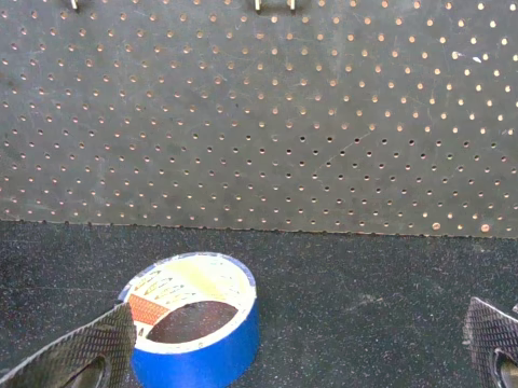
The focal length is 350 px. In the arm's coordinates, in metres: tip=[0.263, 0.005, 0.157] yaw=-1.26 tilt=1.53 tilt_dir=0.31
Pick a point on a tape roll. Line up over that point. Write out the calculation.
Tape roll: pixel (202, 276)
Where the gripper would land: below the picture
Gap right in the picture: about -0.078 m
Gap up in the picture: about 0.139 m
Picture right, in the arm's axes = (cos(yaw), sin(yaw)) = (cos(-1.26), sin(-1.26)) = (0.306, -0.952)
Picture up, in the arm's axes = (-sin(yaw), cos(yaw)) = (0.952, 0.306)
Move = gap right * picture right + gap up * picture up = -0.078 * (0.306, -0.952) + 0.139 * (0.952, 0.306) = (0.108, 0.117) m
Target = tip + move = (0.263, 0.005) + (0.108, 0.117) = (0.371, 0.122) m
Length of the move = sqrt(0.108^2 + 0.117^2) = 0.159 m
Lined up to begin with (within 0.02 m)? 0.159 >= 0.02, so no
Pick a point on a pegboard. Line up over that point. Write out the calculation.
Pegboard: pixel (390, 116)
Where the gripper would land: below the picture
Gap right in the picture: about 0.078 m
Gap up in the picture: about 0.247 m
Picture right, in the arm's axes = (cos(yaw), sin(yaw)) = (cos(-1.26), sin(-1.26)) = (0.306, -0.952)
Picture up, in the arm's axes = (-sin(yaw), cos(yaw)) = (0.952, 0.306)
Move = gap right * picture right + gap up * picture up = 0.078 * (0.306, -0.952) + 0.247 * (0.952, 0.306) = (0.259, 0.001) m
Target = tip + move = (0.263, 0.005) + (0.259, 0.001) = (0.522, 0.006) m
Length of the move = sqrt(0.259^2 + 0.001^2) = 0.259 m
Lined up to begin with (within 0.02 m)? 0.259 >= 0.02, so no
